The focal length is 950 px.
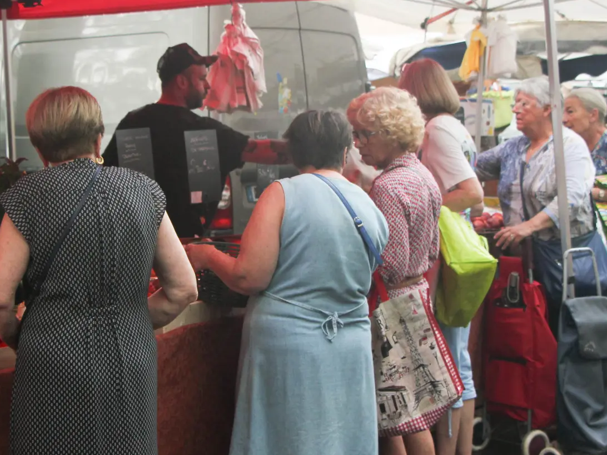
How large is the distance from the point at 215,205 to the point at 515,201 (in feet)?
5.52

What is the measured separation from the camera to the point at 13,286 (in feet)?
8.53

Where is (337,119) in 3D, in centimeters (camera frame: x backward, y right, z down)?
(-339, 12, -38)

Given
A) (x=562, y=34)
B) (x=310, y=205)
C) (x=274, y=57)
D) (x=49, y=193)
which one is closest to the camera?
(x=49, y=193)

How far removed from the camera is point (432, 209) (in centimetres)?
394

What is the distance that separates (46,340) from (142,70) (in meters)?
4.40

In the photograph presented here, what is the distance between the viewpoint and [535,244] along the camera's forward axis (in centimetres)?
518

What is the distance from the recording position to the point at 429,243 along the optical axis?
12.9ft

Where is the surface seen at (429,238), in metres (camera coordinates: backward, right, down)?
(-3.91, 0.51, 0.05)

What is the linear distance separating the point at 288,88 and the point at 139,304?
4.56 meters

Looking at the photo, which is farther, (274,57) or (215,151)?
(274,57)

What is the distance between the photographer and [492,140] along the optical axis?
1196 cm

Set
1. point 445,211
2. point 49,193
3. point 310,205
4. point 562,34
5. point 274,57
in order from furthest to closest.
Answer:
point 562,34 > point 274,57 > point 445,211 > point 310,205 > point 49,193

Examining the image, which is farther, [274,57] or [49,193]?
[274,57]

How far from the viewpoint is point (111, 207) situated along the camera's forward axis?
2.67m

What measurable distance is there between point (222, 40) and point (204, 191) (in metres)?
1.02

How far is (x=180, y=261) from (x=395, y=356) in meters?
1.17

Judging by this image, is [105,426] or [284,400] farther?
[284,400]

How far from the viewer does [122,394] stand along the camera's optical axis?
2675 millimetres

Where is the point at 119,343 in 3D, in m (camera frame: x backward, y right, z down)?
(-2.68, -0.53, 0.33)

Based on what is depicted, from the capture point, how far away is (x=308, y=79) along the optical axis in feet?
24.0

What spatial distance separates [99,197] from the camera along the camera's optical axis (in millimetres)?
2663

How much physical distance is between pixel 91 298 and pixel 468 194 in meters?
2.40
